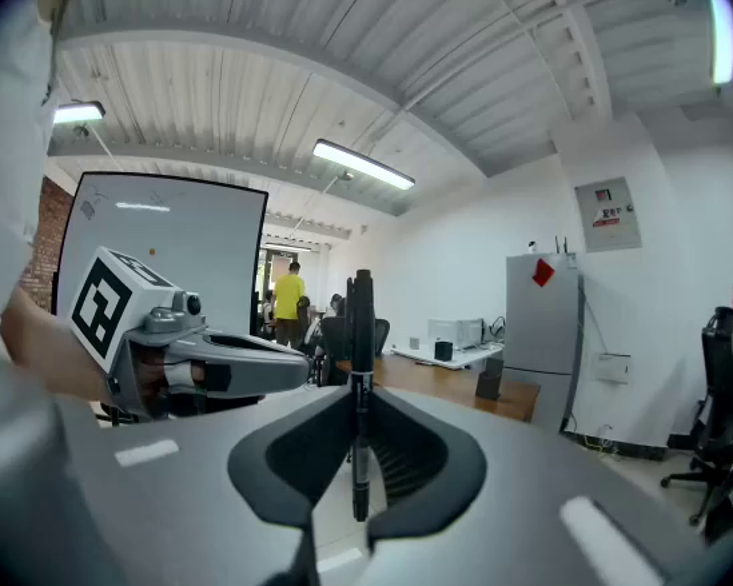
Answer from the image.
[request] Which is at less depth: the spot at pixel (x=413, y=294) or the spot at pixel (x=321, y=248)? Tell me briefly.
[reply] The spot at pixel (x=413, y=294).
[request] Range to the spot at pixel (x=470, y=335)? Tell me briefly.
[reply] It's 1.61 metres away.
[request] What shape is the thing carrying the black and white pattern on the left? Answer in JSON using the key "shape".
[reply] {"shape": "cube"}
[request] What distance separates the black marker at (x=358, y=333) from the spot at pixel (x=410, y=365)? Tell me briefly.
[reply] Estimated: 1.27 metres.
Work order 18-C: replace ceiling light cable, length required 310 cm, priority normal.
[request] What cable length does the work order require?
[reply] The work order requires 310 cm of cable.
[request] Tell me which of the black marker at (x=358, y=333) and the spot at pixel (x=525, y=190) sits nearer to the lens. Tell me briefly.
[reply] The black marker at (x=358, y=333) is closer to the camera.
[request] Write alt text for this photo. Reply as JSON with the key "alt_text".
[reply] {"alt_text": "Wide-angle view of gripper jaws holding a dark pen-like object upright, with another gripper at left and a room with a fridge and desks behind."}
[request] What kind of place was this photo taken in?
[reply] An indoor office or workshop
